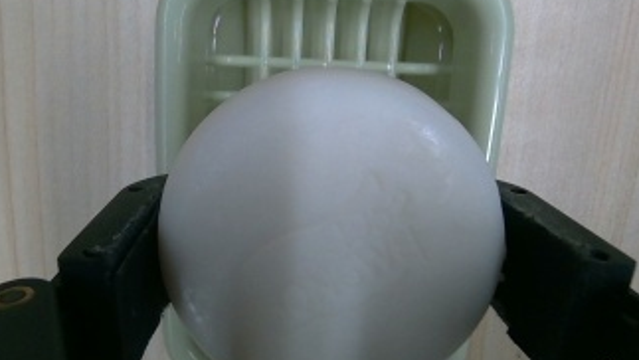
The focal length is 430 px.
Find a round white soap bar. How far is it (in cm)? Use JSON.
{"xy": [333, 224], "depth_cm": 7.0}
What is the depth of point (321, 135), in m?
0.068
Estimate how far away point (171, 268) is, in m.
0.077
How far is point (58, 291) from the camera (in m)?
0.067
